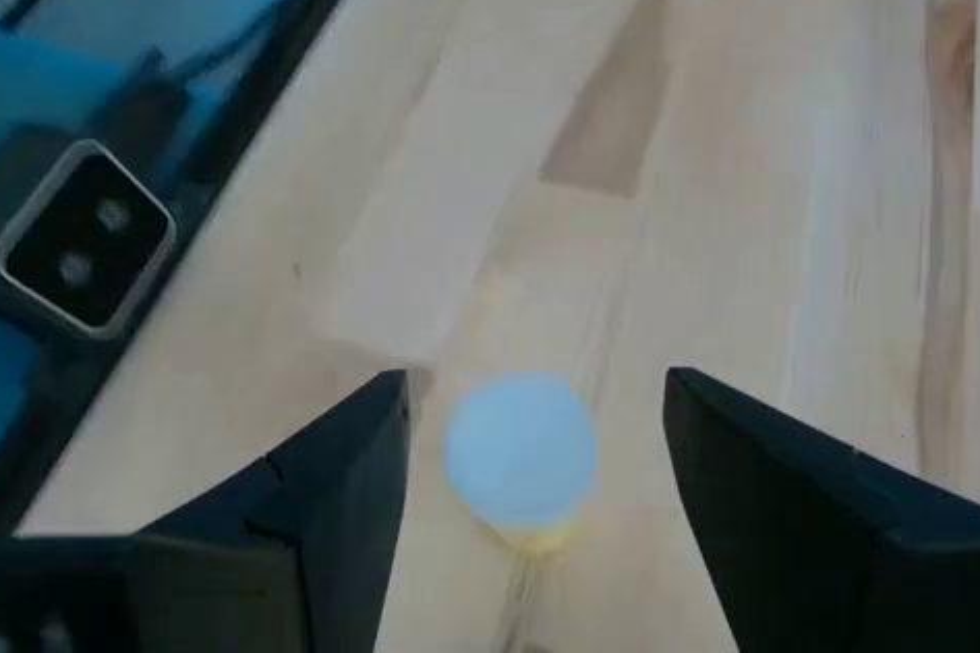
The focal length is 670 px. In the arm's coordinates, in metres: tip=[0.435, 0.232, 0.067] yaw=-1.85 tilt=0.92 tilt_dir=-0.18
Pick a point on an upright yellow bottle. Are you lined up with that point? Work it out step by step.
Upright yellow bottle: pixel (521, 461)
Going straight down, the gripper lands at: (552, 414)
Gap right in the picture ≈ -0.006 m
Gap up in the picture ≈ -0.008 m
Picture right, in the arm's axes = (cos(yaw), sin(yaw)) = (cos(-1.85), sin(-1.85)) = (-0.276, -0.961)
Picture up, in the arm's axes = (-sin(yaw), cos(yaw)) = (0.961, -0.276)
Move = gap right * picture right + gap up * picture up = -0.006 * (-0.276, -0.961) + (-0.008) * (0.961, -0.276) = (-0.006, 0.008) m
Goal = tip + move = (0.435, 0.232) + (-0.006, 0.008) = (0.429, 0.240) m
Length of the move = sqrt((-0.006)^2 + 0.008^2) = 0.010 m
Lined up (within 0.02 m)? 0.010 < 0.02, so yes
